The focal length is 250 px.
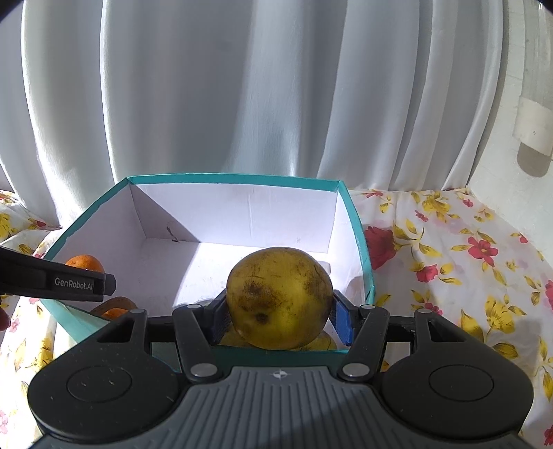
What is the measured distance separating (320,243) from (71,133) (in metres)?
0.422

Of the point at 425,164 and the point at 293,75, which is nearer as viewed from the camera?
the point at 293,75

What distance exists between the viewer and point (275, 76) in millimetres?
318

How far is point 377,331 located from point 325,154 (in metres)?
0.379

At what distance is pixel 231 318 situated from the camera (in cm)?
11.5

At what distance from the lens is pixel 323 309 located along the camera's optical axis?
0.113m

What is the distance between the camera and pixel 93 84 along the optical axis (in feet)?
0.844

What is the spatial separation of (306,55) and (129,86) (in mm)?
249

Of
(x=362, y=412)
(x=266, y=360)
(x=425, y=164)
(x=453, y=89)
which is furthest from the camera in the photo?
(x=425, y=164)

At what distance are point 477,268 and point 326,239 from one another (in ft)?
0.815

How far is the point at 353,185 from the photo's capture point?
0.467 m

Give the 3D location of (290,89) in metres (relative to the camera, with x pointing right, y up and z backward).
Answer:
(0.015, 0.206, -0.330)

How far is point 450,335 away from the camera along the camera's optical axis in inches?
2.65

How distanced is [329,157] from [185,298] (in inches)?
12.37

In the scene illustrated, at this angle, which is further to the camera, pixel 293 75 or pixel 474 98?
pixel 474 98

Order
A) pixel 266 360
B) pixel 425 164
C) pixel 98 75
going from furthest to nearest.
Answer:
1. pixel 425 164
2. pixel 98 75
3. pixel 266 360

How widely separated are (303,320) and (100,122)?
1.306 ft

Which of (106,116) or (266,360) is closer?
(266,360)

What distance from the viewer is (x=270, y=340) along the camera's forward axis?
10.8 centimetres

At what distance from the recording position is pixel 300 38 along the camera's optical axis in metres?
0.278

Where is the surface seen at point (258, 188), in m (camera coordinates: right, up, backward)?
(-0.025, 0.052, -0.298)

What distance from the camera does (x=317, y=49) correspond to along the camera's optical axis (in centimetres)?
29.9

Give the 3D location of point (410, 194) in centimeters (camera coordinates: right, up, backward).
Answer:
(26.5, 7.8, -47.3)
